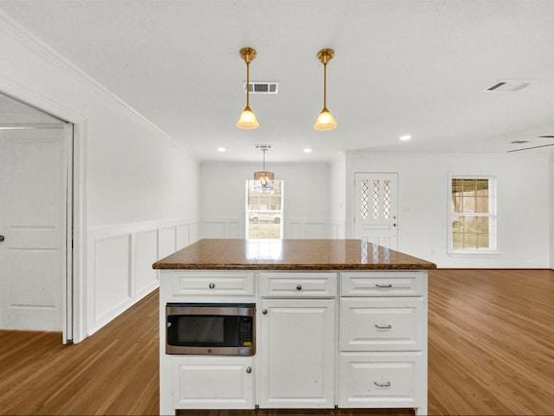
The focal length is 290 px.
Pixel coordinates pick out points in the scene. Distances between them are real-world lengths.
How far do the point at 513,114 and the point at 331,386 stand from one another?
402 cm

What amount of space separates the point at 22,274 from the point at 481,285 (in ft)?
20.4

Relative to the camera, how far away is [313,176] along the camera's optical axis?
747cm

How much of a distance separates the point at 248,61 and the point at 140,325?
280 centimetres

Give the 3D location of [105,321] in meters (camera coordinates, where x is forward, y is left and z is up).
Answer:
(3.00, 1.83, -1.21)

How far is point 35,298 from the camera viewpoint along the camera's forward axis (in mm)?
2771

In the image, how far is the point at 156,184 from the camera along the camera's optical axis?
436 centimetres

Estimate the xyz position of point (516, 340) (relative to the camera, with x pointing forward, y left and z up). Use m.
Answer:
(2.83, -2.30, -1.27)

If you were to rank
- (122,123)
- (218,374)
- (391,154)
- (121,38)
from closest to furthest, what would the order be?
(218,374) < (121,38) < (122,123) < (391,154)

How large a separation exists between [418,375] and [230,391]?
1.12m

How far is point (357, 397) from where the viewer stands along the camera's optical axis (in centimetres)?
173

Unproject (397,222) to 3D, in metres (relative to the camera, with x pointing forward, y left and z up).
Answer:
(6.10, -2.52, -0.31)

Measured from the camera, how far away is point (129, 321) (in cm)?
310

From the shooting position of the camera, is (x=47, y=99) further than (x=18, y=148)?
No

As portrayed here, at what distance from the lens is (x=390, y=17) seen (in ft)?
6.06

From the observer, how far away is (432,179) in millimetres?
6144

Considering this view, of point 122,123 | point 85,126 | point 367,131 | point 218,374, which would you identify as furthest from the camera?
point 367,131

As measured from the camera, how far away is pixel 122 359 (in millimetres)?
2347

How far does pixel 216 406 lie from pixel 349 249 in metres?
1.38

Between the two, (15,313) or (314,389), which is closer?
(314,389)

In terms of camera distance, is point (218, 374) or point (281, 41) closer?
point (218, 374)

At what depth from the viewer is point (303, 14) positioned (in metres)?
1.81

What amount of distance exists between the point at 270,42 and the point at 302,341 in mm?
2042
